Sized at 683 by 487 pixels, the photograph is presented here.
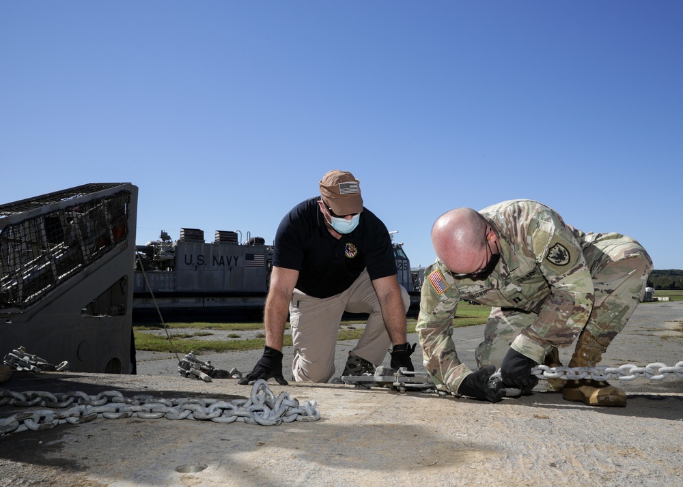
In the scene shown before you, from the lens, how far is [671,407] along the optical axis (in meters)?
2.75

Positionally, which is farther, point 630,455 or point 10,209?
point 10,209

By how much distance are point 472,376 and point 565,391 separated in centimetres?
60

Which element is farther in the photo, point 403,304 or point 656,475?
point 403,304

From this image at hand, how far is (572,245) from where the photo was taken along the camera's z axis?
8.48 feet

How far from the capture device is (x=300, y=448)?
1.85 metres

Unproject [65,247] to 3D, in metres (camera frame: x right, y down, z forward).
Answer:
(-2.11, 0.03, 4.02)

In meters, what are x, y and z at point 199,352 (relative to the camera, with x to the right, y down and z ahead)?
(-2.04, 1.57, 7.57)

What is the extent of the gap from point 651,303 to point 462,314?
846 inches

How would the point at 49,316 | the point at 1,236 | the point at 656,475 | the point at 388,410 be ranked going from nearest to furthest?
the point at 656,475 → the point at 388,410 → the point at 1,236 → the point at 49,316

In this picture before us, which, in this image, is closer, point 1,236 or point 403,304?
point 1,236

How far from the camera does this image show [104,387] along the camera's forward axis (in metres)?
3.12

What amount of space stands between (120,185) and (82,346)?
1.42 metres

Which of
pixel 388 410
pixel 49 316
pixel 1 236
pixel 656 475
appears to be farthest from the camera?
pixel 49 316

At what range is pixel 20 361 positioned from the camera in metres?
3.54

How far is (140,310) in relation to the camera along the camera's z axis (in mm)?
15523

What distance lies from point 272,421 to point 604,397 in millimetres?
1709

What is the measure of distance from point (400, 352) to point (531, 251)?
1188 mm

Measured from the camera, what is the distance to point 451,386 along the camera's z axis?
2836mm

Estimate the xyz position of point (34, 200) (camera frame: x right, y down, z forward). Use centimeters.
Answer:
(-243, -34, 416)

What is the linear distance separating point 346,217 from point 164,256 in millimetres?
14682

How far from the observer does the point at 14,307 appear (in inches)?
141

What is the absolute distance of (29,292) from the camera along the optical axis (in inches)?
149
